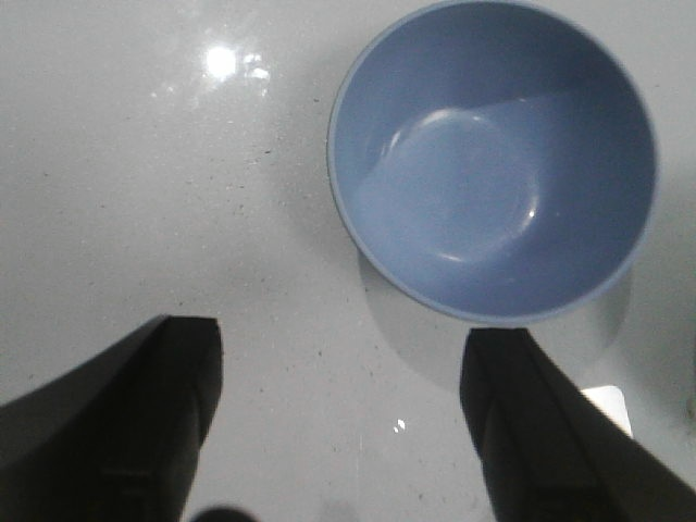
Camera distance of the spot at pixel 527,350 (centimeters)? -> 10.1 cm.
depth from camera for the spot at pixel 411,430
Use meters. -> 0.252 m, roughly.
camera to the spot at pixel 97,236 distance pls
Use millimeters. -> Roughly 263 mm.
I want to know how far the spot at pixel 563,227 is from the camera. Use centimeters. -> Close to 25.0 cm.
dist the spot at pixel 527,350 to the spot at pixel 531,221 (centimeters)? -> roughly 17.8 cm
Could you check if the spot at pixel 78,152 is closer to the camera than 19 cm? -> no
